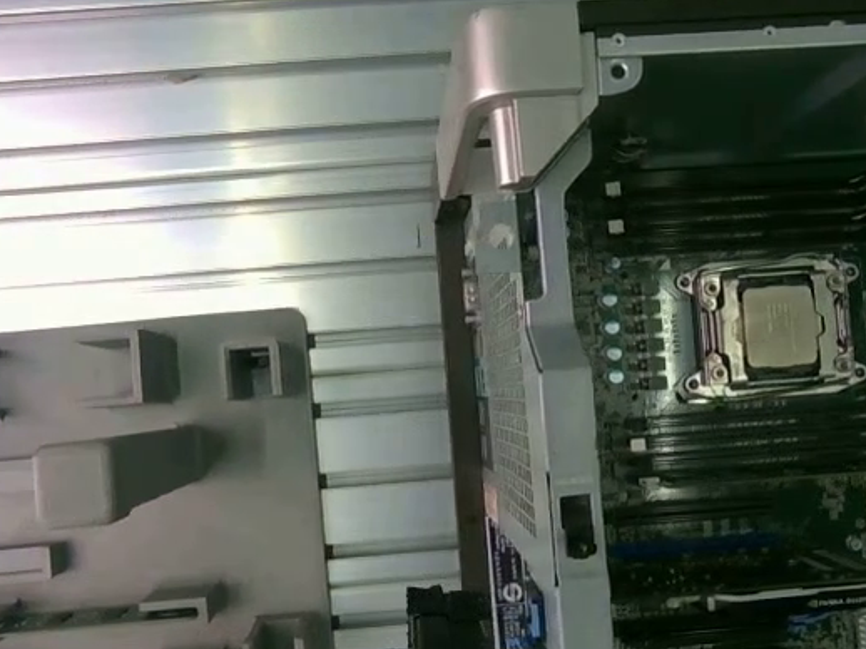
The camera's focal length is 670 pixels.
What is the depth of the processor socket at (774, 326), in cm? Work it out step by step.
Real span ≈ 8.5 cm
Opposite edges: (696, 332), (849, 322)
Span in the image = √((849 - 696)² + (332 - 322)²) = 153 px
Depth = focal length · real span / span in the image = 670 · 8.5 / 153 = 37.2 cm
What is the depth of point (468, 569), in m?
0.36
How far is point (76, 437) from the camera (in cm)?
36.3
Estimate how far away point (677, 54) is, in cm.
21.5
